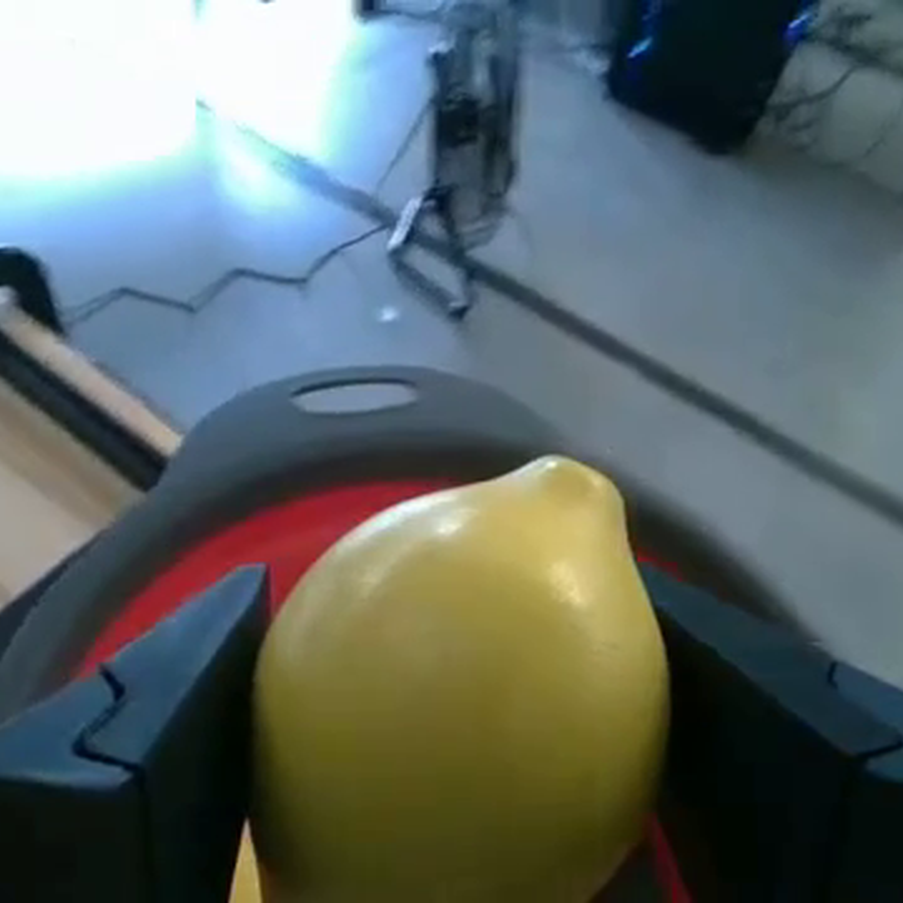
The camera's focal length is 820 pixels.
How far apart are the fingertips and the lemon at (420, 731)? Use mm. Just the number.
36
